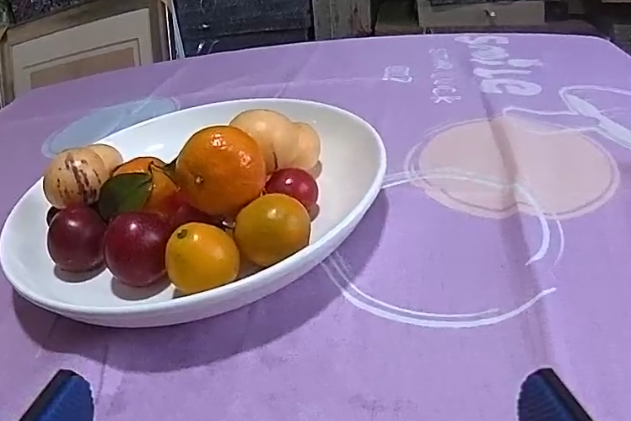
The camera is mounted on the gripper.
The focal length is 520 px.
Side to side, the width of the tangerine at pixel (220, 164) is about 47mm.
The picture puts the pale fruit at pixel (272, 130) at a depth of 291mm.
Seen from the camera, the tangerine at pixel (220, 164) lies at a depth of 260mm.
The white oval plate at pixel (352, 145) lies at a distance from the pale fruit at pixel (272, 130) of about 79mm.
